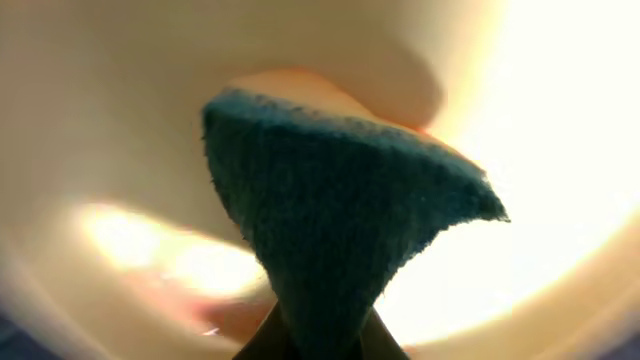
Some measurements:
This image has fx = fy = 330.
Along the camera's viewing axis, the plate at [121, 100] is 0.078 m out.
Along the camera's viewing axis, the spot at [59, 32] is 0.070 m out.
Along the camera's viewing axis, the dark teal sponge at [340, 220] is 0.061 m out.
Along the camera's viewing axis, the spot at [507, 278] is 0.106 m out.
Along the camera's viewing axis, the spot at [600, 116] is 0.085 m out.
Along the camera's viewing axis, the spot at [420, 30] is 0.073 m out.
